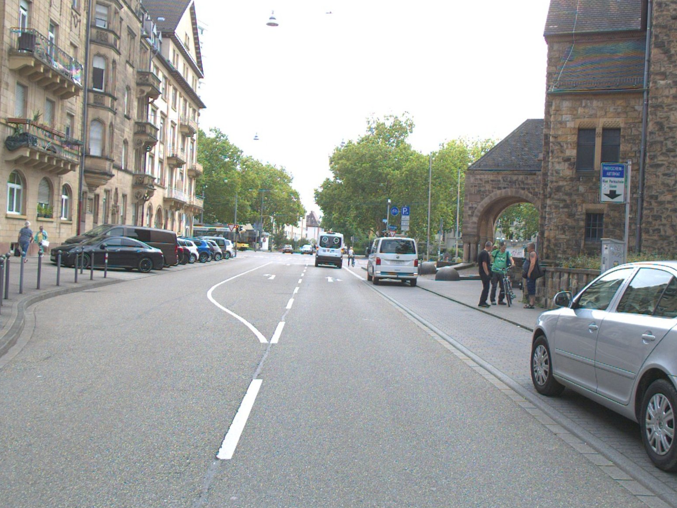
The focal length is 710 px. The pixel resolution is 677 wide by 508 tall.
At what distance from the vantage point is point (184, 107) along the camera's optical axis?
2810 inches

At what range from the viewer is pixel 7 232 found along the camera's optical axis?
99.7 ft

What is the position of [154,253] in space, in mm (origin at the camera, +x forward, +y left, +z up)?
(31000, 8075, 19)

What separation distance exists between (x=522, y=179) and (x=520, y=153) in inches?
82.0

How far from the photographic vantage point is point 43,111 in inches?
1325

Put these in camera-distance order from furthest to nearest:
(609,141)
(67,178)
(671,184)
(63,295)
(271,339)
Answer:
1. (67,178)
2. (609,141)
3. (671,184)
4. (63,295)
5. (271,339)

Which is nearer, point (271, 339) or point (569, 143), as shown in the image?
point (271, 339)

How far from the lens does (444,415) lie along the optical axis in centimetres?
650

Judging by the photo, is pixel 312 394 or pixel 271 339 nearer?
pixel 312 394

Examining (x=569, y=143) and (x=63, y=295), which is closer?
(x=63, y=295)

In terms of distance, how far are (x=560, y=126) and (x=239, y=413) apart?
21.0 meters

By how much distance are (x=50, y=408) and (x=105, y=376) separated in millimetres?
1623

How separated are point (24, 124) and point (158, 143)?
3061 centimetres

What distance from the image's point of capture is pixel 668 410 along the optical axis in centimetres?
503

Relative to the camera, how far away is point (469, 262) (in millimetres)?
48263

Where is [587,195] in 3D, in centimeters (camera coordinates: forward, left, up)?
(2437, -863, 194)

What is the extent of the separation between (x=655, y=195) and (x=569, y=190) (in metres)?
3.65

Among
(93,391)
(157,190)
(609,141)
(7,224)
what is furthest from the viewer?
(157,190)

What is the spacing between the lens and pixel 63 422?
579 cm

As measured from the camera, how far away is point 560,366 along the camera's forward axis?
7155 mm

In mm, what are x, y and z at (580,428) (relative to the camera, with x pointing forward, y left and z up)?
(6136, -2109, -1447)

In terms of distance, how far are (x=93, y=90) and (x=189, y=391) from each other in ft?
124

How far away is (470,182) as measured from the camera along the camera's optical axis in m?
48.8
